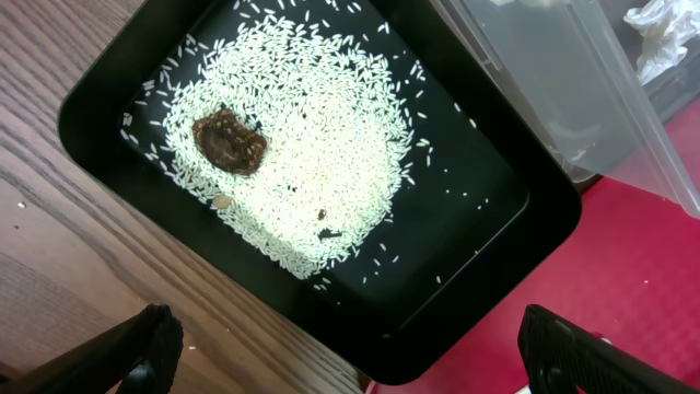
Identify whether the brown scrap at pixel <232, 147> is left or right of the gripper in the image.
Left.
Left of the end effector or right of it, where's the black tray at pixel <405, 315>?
Right.
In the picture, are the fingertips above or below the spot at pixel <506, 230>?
Below.
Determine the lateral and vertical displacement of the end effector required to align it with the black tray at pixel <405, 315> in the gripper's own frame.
0.043 metres right, 0.135 metres down.
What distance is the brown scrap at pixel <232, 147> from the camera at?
0.206 metres.
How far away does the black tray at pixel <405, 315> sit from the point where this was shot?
0.282 metres.
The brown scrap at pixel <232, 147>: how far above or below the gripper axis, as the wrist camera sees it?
0.008 metres up.
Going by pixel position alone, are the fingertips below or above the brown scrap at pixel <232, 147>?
Below.
